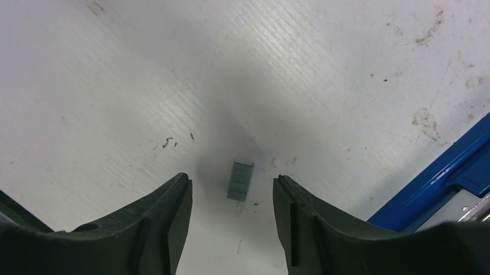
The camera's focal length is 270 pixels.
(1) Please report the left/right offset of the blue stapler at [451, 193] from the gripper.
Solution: Right by 12.5 centimeters
